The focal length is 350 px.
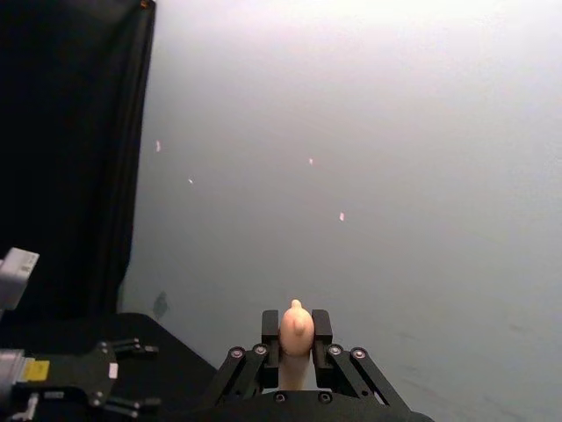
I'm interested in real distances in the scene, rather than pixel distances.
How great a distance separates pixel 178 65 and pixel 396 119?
2.125ft

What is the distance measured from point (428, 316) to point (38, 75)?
3.332 feet

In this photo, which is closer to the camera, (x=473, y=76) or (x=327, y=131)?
(x=473, y=76)

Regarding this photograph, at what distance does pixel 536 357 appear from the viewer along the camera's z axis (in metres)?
0.368

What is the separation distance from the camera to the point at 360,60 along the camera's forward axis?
542 mm

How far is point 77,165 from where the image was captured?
3.074ft

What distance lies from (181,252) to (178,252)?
0.041ft

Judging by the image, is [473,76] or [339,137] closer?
[473,76]

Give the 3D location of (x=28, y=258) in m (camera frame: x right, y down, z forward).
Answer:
(-0.230, 0.044, 0.315)

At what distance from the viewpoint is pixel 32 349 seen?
67.1 cm

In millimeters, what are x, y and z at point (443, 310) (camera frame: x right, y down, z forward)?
(207, 126, 433)

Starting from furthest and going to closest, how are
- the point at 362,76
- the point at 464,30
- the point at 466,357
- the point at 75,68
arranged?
the point at 75,68 → the point at 362,76 → the point at 464,30 → the point at 466,357

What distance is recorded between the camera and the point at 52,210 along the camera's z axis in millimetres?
910

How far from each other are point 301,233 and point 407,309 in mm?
209

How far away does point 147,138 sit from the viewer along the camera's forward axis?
0.987 meters

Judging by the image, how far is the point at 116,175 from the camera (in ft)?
3.152

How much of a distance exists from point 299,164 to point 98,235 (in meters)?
0.660

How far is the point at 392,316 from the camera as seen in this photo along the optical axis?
1.565 ft

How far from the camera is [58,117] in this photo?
0.896 metres

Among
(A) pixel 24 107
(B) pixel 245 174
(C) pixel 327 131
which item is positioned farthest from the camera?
(A) pixel 24 107

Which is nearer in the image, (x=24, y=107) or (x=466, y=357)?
(x=466, y=357)

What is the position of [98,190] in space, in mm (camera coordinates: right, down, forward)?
(-513, -59, 979)

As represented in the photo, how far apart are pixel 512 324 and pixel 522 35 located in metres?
0.333
